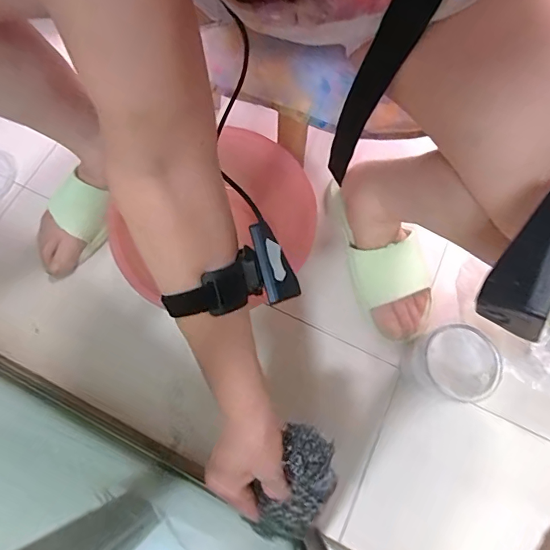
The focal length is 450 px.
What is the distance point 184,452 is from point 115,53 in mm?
476

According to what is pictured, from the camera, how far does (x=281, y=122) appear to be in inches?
23.82

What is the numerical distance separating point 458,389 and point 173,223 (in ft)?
1.467

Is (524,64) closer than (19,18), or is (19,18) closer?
(524,64)

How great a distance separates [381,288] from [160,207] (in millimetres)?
349

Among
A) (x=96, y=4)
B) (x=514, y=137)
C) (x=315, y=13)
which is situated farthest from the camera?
(x=315, y=13)

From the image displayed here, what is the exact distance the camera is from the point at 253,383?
38.4cm

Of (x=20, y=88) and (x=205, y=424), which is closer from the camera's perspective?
(x=20, y=88)

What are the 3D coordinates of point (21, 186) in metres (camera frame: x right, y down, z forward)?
(-0.383, -0.134, 0.668)

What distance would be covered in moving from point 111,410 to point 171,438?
0.283 ft

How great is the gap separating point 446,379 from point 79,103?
0.556m

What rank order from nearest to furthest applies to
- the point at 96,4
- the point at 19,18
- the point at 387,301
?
1. the point at 96,4
2. the point at 19,18
3. the point at 387,301

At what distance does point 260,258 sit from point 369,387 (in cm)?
29.8

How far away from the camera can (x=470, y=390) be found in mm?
589

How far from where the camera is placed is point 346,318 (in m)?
0.630

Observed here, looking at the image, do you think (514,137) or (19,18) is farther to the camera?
(19,18)

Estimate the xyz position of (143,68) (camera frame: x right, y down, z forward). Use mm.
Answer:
(-71, -111, 232)

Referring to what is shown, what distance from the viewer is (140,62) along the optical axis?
0.228 meters

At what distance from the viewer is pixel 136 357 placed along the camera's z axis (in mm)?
615

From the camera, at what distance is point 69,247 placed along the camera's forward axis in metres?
0.606

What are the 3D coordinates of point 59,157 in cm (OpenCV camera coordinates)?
(-33.8, -18.5, 68.9)

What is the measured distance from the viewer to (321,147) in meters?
0.681

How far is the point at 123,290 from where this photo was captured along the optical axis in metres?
0.640
